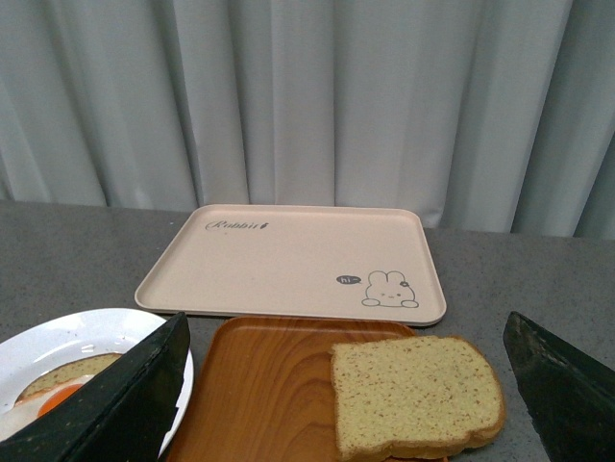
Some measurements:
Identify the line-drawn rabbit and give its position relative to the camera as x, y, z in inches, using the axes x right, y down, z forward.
(4.0, 2.7, 19.4)
